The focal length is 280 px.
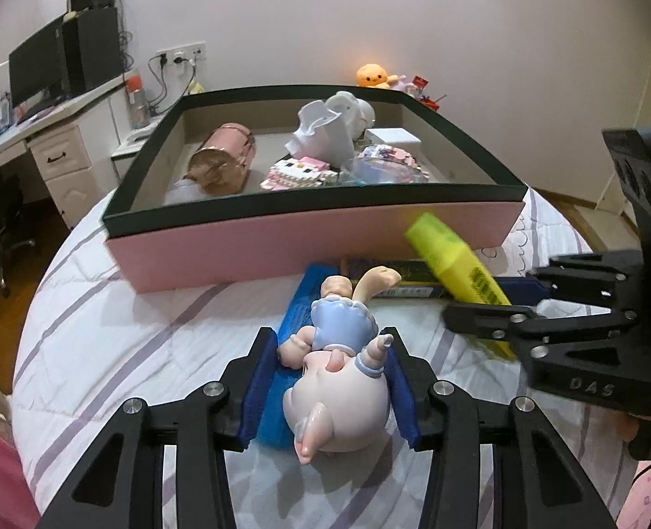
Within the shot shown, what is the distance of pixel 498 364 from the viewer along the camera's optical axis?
135 millimetres

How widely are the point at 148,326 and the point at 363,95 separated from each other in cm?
33.1

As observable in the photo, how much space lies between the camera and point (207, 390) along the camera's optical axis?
0.240 feet

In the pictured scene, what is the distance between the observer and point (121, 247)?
0.122m

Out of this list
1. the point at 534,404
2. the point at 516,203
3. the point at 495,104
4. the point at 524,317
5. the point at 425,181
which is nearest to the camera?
the point at 534,404

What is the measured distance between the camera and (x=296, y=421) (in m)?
0.084

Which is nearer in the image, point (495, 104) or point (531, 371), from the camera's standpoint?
point (531, 371)

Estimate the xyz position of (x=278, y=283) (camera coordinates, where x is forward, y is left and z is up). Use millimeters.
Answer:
(164, 27, -11)

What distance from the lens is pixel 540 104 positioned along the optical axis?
1200 mm

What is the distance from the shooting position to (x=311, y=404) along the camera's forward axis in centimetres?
8.4

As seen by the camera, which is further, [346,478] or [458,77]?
[458,77]

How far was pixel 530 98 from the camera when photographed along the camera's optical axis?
1172 mm

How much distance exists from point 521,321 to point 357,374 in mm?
82

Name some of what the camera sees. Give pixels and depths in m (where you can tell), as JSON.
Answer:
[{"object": "blue case", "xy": [295, 327]}, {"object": "doll", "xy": [336, 373], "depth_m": 0.090}, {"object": "striped bedcover", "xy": [157, 340], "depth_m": 0.129}]

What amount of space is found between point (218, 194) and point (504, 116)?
1796 millimetres

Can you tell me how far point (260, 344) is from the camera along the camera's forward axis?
0.102m

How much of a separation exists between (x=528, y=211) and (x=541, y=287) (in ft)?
0.546

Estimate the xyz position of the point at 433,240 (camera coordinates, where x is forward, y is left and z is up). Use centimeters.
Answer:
(14.8, -5.9, 1.3)
